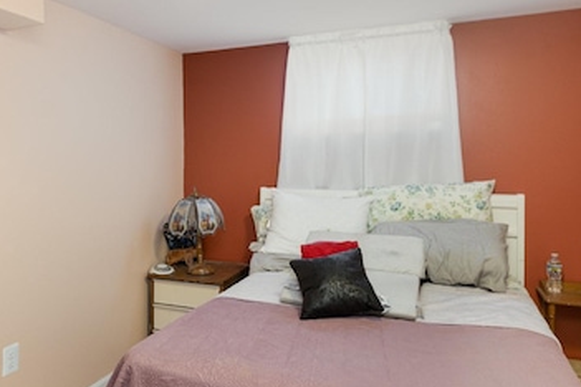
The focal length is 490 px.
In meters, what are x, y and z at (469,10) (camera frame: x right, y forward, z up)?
(0.99, 2.91, 1.05)

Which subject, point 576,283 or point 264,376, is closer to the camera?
point 264,376

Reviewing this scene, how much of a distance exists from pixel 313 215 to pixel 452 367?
149 cm

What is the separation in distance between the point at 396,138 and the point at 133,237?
1.81 metres

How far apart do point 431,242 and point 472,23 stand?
54.9 inches

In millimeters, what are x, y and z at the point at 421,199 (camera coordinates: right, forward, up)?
(747, 3058, -26)

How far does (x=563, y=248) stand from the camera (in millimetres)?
3087

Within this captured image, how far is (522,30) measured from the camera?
3.06m

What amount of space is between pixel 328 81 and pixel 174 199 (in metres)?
1.41

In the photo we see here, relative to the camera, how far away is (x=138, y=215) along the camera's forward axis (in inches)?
123

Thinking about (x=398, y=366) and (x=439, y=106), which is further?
(x=439, y=106)

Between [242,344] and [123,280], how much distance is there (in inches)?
57.8

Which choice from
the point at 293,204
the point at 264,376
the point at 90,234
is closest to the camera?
the point at 264,376

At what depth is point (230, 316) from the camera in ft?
6.93

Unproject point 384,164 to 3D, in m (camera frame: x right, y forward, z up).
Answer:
(0.58, 3.25, 0.19)

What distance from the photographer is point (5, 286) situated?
2132 mm

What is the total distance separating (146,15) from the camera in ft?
8.72

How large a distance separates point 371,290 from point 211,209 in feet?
4.69

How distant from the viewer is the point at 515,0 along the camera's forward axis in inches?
109

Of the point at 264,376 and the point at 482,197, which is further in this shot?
the point at 482,197

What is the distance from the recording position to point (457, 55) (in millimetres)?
3158

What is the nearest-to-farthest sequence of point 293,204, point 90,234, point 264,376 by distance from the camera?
1. point 264,376
2. point 90,234
3. point 293,204

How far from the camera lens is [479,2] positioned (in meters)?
2.77
